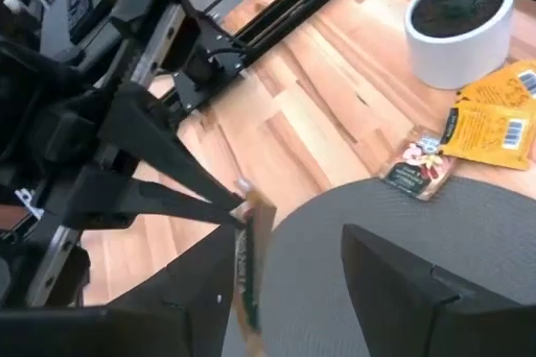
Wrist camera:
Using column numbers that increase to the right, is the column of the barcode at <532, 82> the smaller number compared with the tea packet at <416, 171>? no
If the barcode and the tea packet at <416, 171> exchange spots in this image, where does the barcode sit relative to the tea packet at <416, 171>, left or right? left
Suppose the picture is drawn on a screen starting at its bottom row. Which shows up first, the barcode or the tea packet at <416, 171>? the tea packet
